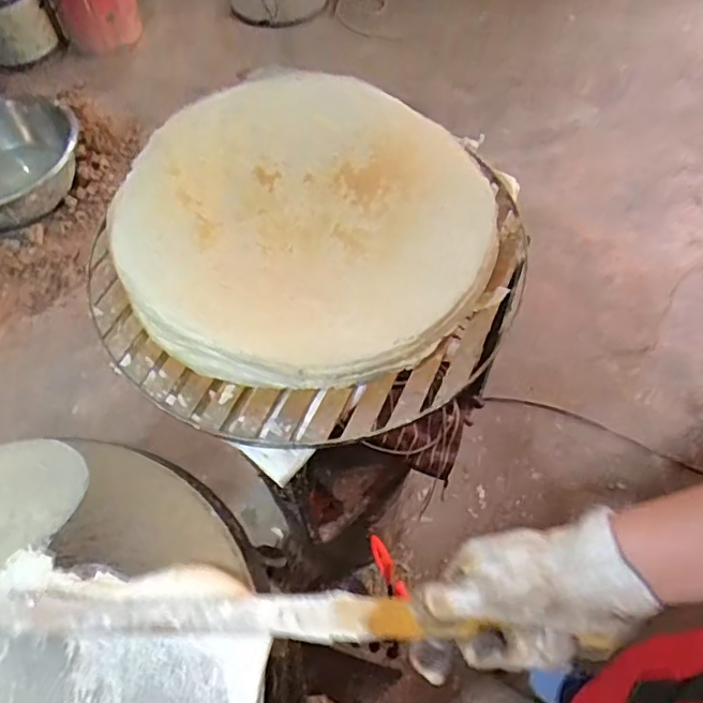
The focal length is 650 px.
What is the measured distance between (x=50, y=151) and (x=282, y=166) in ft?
5.86

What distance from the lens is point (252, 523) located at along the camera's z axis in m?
1.44

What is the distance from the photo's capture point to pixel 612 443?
149.8 centimetres

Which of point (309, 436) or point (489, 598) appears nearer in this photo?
point (489, 598)

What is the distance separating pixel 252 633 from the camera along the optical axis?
45.3 cm

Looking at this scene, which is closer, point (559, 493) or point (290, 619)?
point (290, 619)

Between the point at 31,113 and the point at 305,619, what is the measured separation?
6.793 feet

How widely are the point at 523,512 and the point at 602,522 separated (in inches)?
40.52

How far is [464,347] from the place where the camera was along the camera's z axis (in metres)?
0.65

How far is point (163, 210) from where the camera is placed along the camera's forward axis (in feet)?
2.20

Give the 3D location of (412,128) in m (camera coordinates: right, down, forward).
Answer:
(0.068, -0.251, 0.730)

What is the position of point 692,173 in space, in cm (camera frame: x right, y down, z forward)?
(113.0, -59.1, 214.7)

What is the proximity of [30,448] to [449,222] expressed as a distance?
0.45 metres

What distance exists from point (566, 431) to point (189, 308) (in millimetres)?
1117

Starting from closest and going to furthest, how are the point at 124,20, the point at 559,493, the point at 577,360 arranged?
the point at 559,493
the point at 577,360
the point at 124,20

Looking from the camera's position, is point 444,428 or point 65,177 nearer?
point 444,428

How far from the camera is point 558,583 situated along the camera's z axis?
1.290 ft

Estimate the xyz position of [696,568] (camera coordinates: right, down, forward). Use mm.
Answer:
(207, 130, 389)

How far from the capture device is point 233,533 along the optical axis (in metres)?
0.51

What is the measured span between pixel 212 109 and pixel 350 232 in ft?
0.74

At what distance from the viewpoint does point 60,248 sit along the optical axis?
195.5 cm

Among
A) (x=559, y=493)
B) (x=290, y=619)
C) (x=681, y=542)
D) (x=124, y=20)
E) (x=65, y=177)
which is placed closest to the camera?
(x=681, y=542)

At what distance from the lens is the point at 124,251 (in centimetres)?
63.3
